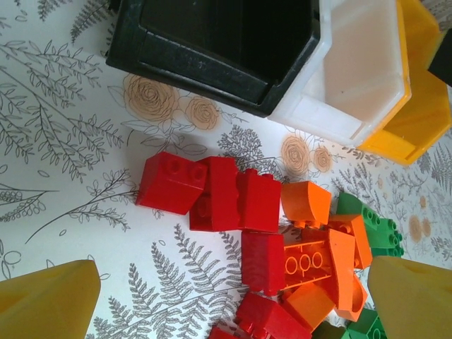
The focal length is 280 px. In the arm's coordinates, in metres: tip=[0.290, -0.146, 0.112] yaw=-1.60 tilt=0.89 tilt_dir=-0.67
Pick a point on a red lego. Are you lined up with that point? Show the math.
Red lego: at (173, 180)
Where the gripper would land if it went straight down: (140, 253)
Error right in the image ≈ 0.008 m
Error up in the image ≈ 0.043 m
Image right, in the arm's axes = (cos(yaw), sin(yaw)) = (cos(-1.60), sin(-1.60)) = (-0.029, -1.000)
Image up, in the arm's axes = (-sin(yaw), cos(yaw)) = (1.000, -0.029)
Move = error right * image right + error up * image up = 0.008 * (-0.029, -1.000) + 0.043 * (1.000, -0.029) = (0.043, -0.009) m
Target = tip + move = (0.290, -0.146) + (0.043, -0.009) = (0.333, -0.155) m
Distance to move = sqrt(0.043^2 + (-0.009)^2) = 0.044 m
Lined up (within 0.02 m)? 0.044 >= 0.02, so no
